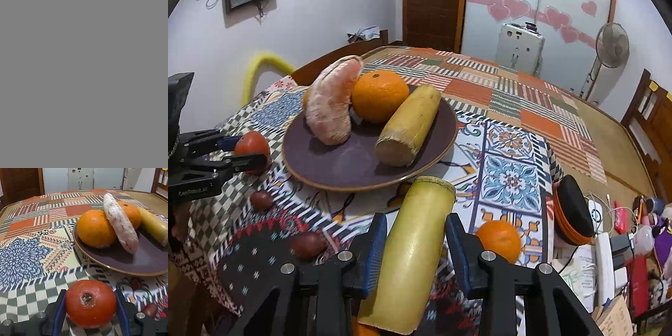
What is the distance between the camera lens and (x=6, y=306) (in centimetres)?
11.7

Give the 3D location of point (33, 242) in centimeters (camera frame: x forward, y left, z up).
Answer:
(22.4, 10.1, 2.0)

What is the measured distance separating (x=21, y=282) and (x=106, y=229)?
0.465 feet

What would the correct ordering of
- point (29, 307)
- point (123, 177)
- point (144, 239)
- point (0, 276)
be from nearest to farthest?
point (29, 307), point (0, 276), point (144, 239), point (123, 177)

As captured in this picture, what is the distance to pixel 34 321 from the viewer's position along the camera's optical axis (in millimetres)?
65

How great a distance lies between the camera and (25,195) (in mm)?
2172

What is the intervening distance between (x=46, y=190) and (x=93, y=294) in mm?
2092

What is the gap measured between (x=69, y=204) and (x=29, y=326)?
0.894 m

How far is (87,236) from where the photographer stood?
16.3 cm

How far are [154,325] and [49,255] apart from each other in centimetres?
17.7

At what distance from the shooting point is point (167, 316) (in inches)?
4.13

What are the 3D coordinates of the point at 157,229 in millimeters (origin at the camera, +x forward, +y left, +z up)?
(179, -126, 41)

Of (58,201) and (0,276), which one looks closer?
(0,276)

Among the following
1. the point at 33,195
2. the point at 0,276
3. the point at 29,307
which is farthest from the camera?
the point at 33,195

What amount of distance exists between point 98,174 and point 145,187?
82.9 centimetres

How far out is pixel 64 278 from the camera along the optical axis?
0.159 metres

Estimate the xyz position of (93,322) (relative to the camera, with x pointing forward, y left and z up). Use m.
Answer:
(0.085, -0.007, -0.056)

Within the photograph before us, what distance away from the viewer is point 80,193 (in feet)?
3.511

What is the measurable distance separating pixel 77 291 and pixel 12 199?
2838mm

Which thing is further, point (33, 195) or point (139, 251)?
point (33, 195)

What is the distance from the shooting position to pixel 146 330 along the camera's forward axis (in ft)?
0.175

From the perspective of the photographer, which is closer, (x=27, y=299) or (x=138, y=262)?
(x=27, y=299)

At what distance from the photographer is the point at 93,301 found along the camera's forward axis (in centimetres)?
8.8
